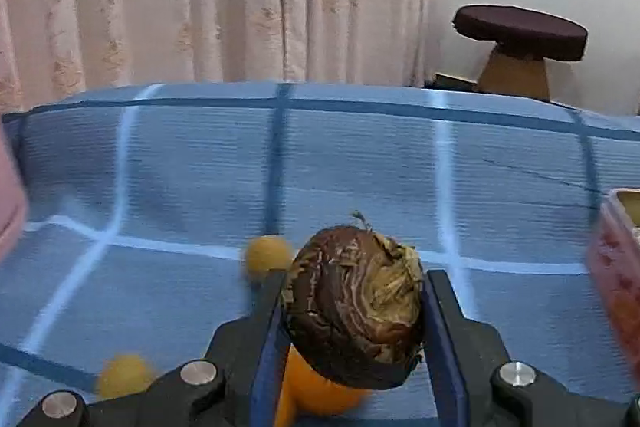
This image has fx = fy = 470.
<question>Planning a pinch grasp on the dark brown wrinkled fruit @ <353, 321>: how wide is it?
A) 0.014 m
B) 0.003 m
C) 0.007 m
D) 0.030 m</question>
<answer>D)</answer>
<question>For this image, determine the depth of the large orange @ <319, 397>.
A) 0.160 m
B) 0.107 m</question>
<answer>A)</answer>
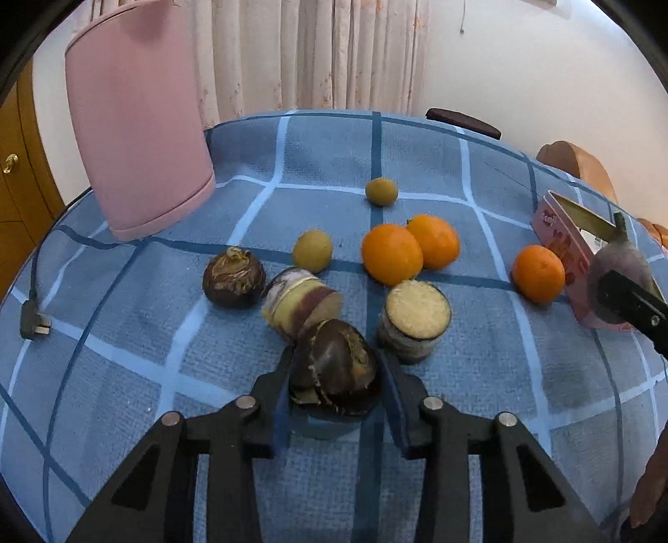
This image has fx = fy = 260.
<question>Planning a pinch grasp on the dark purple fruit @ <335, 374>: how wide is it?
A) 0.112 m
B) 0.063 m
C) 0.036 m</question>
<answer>C)</answer>
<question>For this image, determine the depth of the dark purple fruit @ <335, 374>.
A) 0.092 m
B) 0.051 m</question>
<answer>A)</answer>
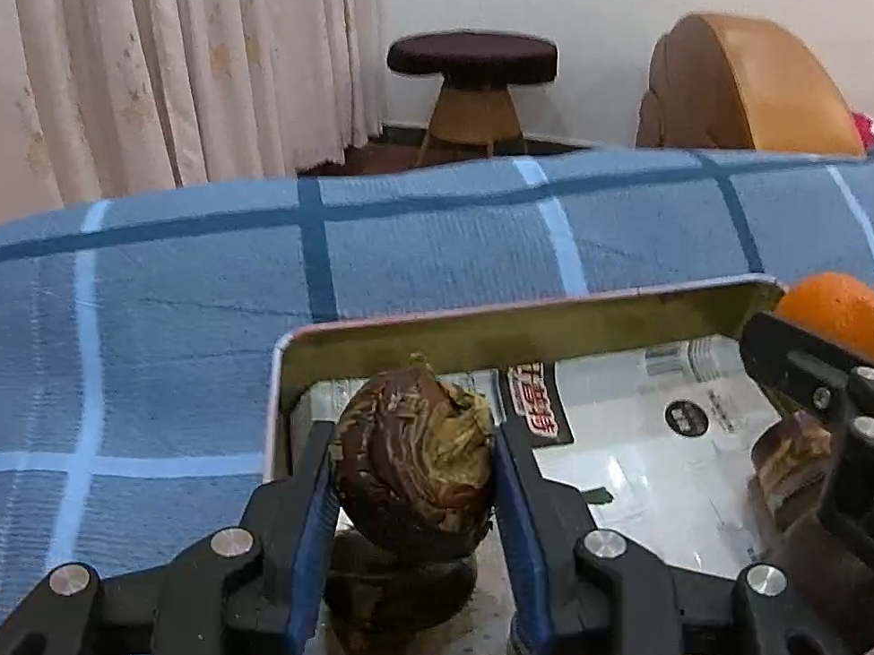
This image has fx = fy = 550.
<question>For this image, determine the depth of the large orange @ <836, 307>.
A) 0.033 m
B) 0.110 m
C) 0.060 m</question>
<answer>B)</answer>
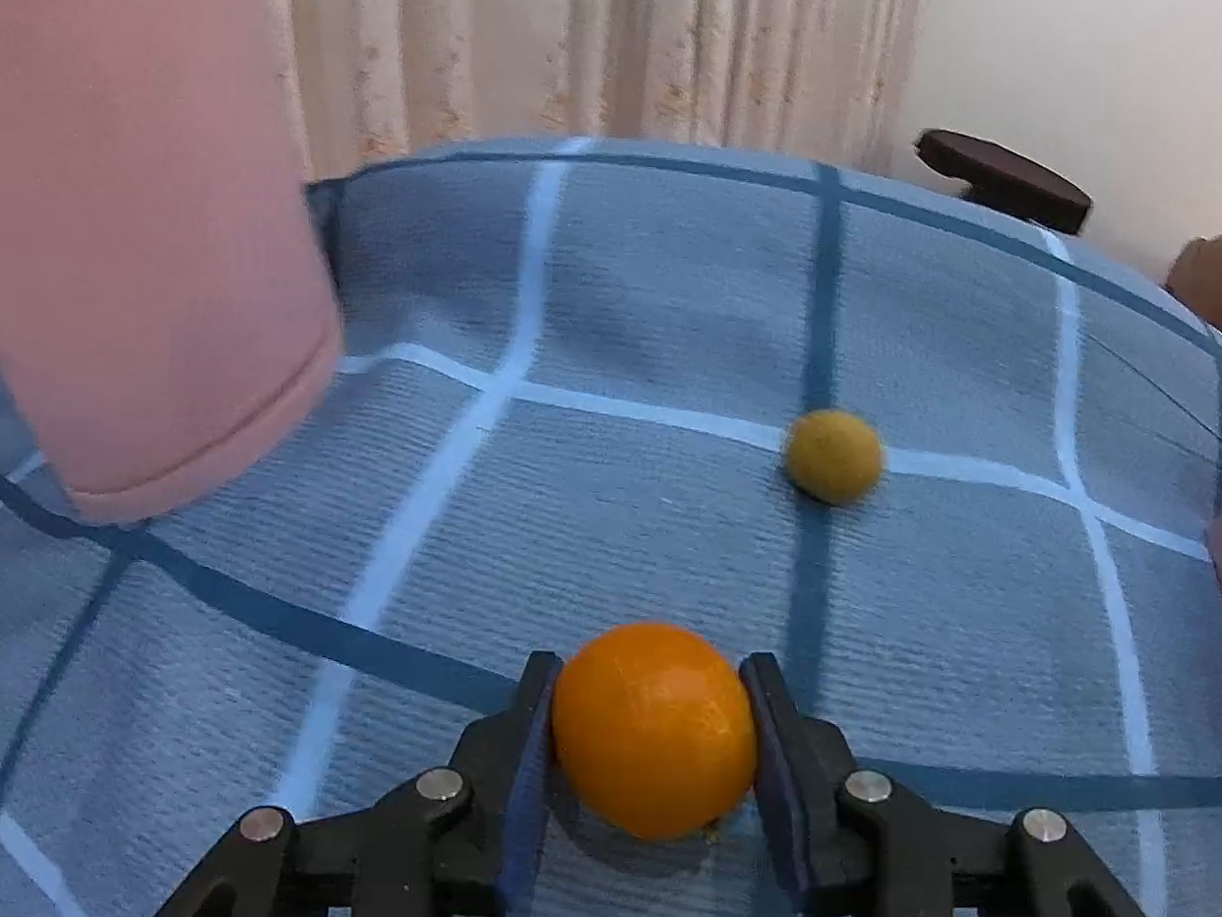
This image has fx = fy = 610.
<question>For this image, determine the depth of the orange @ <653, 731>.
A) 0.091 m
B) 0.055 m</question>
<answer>A)</answer>
